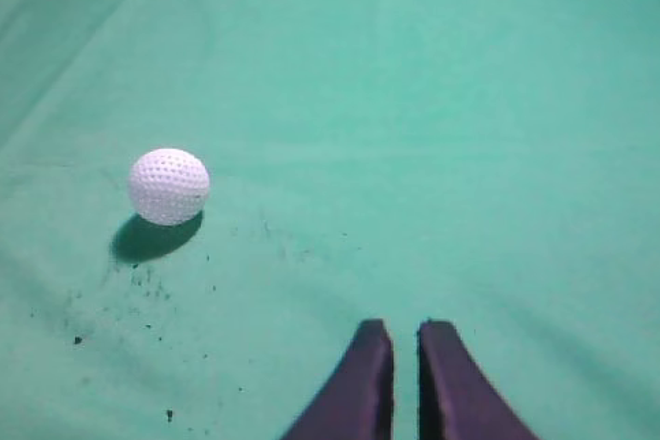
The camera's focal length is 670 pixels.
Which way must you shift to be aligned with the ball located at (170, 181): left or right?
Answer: left
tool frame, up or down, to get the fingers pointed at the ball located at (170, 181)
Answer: down
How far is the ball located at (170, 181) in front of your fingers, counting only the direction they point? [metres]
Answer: approx. 0.207 metres
